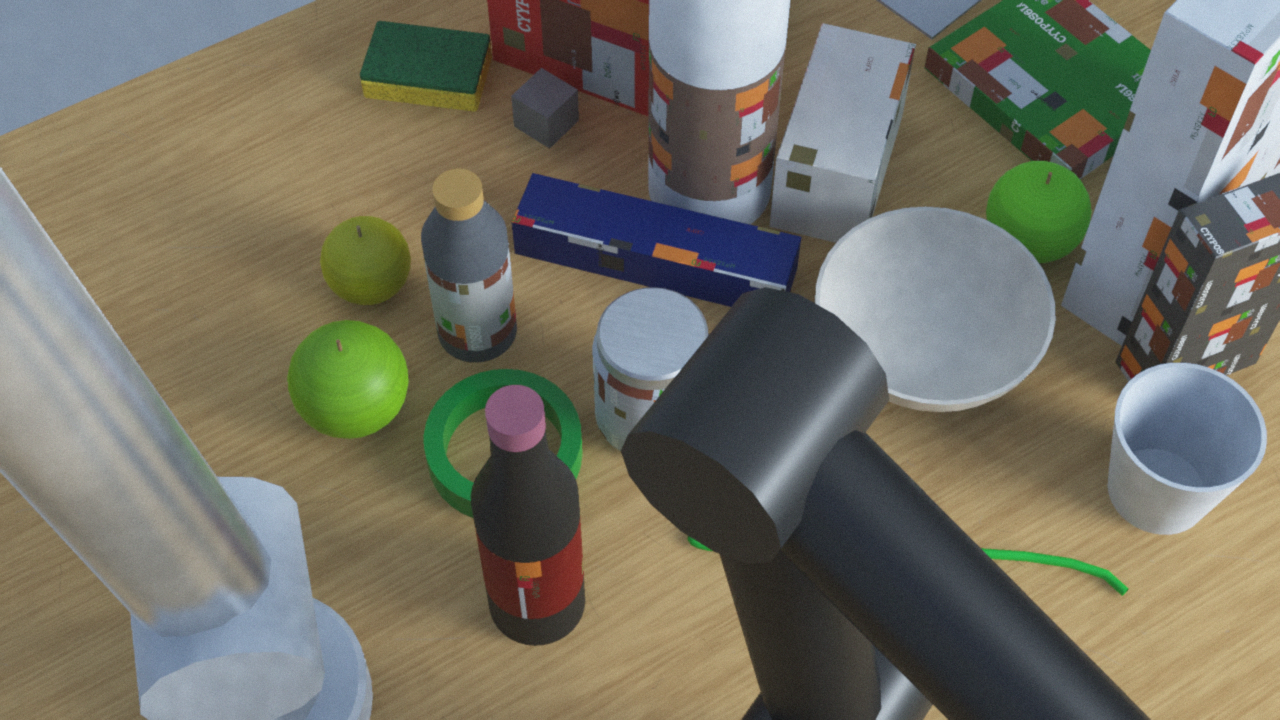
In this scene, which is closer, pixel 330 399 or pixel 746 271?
pixel 330 399

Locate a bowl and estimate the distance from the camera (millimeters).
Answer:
(941, 305), 1216 millimeters

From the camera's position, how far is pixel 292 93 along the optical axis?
4.344 feet

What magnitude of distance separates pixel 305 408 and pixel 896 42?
0.481 m

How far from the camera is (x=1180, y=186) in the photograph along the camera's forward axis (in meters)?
1.060

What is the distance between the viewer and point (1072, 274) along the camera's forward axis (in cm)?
118.9

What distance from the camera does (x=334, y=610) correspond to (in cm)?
110.0

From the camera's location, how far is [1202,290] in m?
1.063

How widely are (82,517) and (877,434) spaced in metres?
0.561

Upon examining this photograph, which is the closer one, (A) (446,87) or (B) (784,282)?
(B) (784,282)

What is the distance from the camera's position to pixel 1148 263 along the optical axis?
3.698ft

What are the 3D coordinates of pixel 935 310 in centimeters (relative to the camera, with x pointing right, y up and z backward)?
(20.2, 3.4, -121.4)

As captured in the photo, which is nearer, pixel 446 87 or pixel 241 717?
pixel 241 717

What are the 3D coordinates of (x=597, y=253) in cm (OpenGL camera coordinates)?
(-2.9, 7.3, -121.4)

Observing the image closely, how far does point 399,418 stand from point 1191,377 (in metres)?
0.506

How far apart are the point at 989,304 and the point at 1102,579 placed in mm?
206

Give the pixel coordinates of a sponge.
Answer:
[426, 65]

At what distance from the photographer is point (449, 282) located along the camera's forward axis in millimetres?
1120

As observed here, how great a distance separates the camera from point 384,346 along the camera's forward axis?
3.710ft
